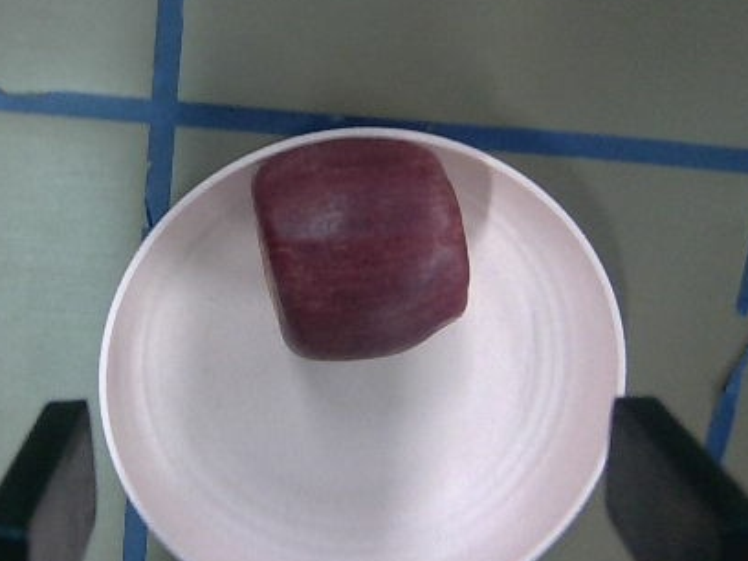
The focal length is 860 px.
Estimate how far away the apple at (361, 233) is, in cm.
27.5
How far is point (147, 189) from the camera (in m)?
0.331
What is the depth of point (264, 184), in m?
0.275
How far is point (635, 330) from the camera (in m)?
0.347
